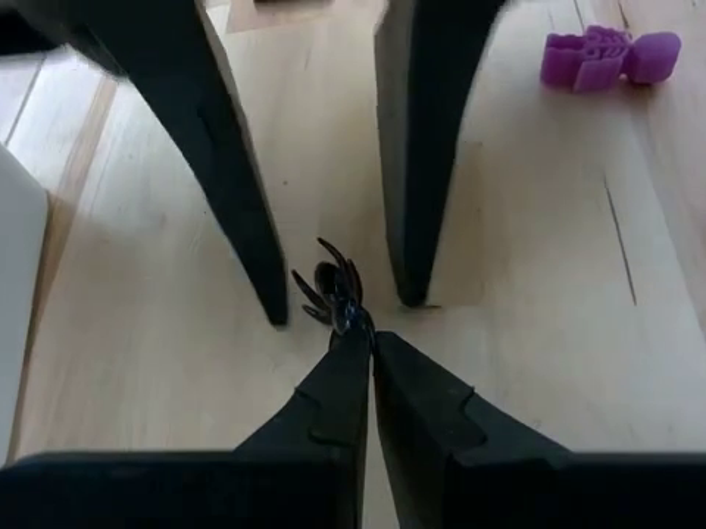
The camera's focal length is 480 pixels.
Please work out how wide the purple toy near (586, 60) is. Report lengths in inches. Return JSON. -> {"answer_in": 0.6}
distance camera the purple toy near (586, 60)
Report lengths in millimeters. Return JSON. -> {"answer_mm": 134}
